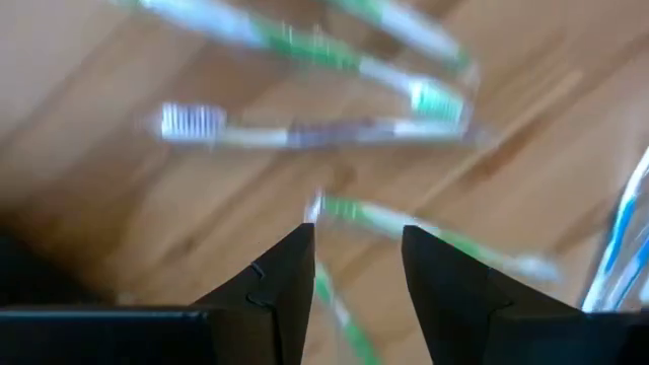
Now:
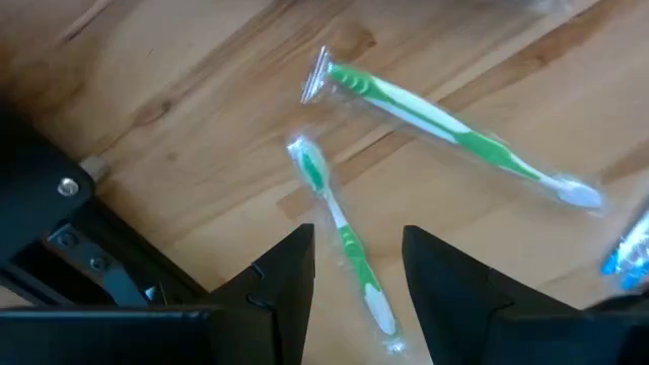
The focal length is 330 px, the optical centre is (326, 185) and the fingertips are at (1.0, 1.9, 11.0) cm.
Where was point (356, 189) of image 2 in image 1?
[355, 290]
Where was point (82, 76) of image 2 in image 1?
[117, 233]
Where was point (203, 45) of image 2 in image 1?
[219, 198]
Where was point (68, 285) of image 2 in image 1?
out of view
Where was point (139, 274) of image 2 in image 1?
out of view
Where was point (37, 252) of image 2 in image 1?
out of view
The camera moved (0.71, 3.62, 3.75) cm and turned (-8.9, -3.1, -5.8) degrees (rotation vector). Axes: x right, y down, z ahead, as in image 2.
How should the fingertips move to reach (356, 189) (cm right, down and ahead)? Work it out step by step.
Match in image 1: (355, 290)
Lens distortion: small
With the camera's turn undone = (355, 290) rotated by (8.9, 3.1, 5.8) degrees = (364, 239)
Disparity in y = 239 - 189 = 50 px
Pixels from centre = 239 - 185 = 54 px
Depth = (focal length * move down - pixels from centre * move ahead) / disparity = (330 * 3.62 - 54 * 3.75) / 50 = (1194.6 - 202.5) / 50 = 992.1 / 50 = 19.8 cm
Right of the camera = (x - centre x) * depth / focal length = (356 - 326) * 19.8 / 330 = 1.8 cm
Down from the camera = (y - centre y) * depth / focal length = (189 - 185) * 19.8 / 330 = 0.2 cm
From the fingertips = (right, down, depth) - fingertips = (1.8, 0.2, 19.8) - (1.0, 1.9, 11.0) = (0.8, -1.7, 8.8) cm
Between the fingers? no
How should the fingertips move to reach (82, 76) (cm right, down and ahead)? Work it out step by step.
Match in image 1: (117, 233)
Lens distortion: small
With the camera's turn undone = (117, 233) rotated by (8.9, 3.1, 5.8) degrees = (141, 161)
Disparity in y = 161 - 76 = 85 px
Pixels from centre = 161 - 185 = -24 px
Depth = (focal length * move down - pixels from centre * move ahead) / disparity = (330 * 3.62 - (-24) * 3.75) / 85 = (1194.6 - (-90)) / 85 = 1284.6 / 85 = 15.1 cm
Right of the camera = (x - centre x) * depth / focal length = (82 - 326) * 15.1 / 330 = -11.2 cm
Down from the camera = (y - centre y) * depth / focal length = (76 - 185) * 15.1 / 330 = -5.0 cm
From the fingertips = (right, down, depth) - fingertips = (-11.2, -5.0, 15.1) - (1.0, 1.9, 11.0) = (-12.2, -6.9, 4.1) cm
Between the fingers? no
